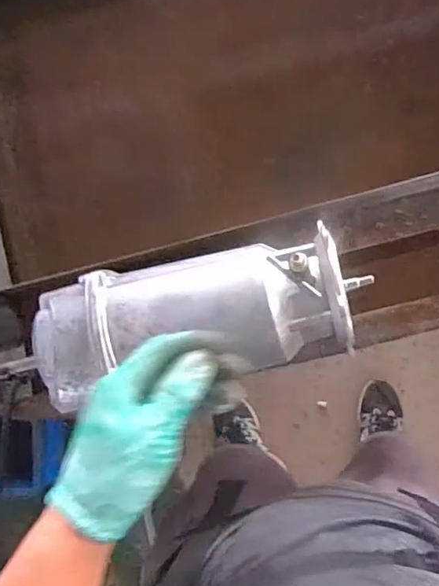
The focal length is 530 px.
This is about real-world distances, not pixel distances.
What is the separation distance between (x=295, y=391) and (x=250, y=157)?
723mm

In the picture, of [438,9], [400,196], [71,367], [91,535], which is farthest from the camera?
[438,9]

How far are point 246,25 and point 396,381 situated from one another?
1014 mm

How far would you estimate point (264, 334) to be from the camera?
0.487 m

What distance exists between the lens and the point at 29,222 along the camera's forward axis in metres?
0.809

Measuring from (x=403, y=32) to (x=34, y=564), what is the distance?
2.556ft

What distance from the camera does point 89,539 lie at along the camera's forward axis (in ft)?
1.165

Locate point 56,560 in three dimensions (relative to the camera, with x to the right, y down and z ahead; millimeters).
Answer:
(-98, 170, 360)

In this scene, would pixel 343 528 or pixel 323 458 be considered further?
pixel 323 458

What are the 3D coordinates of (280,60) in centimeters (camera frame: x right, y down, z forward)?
(10.0, -34.5, 80.2)

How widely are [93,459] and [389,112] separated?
0.669 metres

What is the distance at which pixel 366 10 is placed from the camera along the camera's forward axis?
75.7 cm

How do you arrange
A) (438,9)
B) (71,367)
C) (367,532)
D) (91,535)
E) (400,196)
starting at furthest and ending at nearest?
(438,9)
(400,196)
(71,367)
(367,532)
(91,535)

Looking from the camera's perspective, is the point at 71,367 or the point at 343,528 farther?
the point at 71,367

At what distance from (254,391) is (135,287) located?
89.9 centimetres

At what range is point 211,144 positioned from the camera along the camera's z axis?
825 millimetres

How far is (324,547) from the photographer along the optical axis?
396mm

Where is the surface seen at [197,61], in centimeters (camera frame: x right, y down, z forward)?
(-2.1, -33.2, 80.1)

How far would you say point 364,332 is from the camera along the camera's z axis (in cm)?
57.6

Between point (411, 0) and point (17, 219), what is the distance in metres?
0.632

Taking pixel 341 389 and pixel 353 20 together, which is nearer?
pixel 353 20

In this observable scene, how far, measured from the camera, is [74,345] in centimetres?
51.8

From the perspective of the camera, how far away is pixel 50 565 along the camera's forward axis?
1.175 feet
